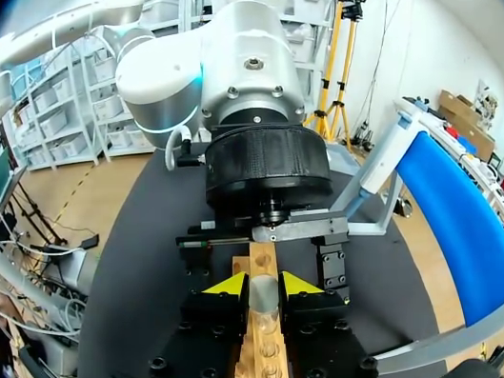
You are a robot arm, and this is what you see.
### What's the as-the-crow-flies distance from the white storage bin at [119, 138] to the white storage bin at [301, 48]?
~204 cm

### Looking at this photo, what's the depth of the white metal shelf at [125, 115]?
~154 cm

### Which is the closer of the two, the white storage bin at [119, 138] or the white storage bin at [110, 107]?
the white storage bin at [110, 107]

